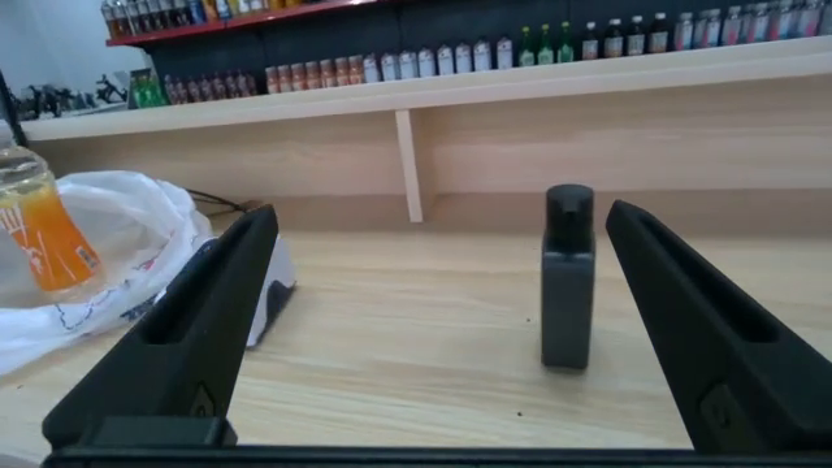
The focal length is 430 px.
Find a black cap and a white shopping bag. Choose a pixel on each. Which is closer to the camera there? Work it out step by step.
Black cap: at (570, 216), depth ≈ 27.9 cm
White shopping bag: at (130, 213), depth ≈ 60.2 cm
Comparison: 27.9 < 60.2
Answer: black cap
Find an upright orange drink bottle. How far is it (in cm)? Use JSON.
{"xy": [39, 221], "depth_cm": 49.4}
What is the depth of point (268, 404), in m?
0.349
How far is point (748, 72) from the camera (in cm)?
38.5
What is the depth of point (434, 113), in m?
0.592
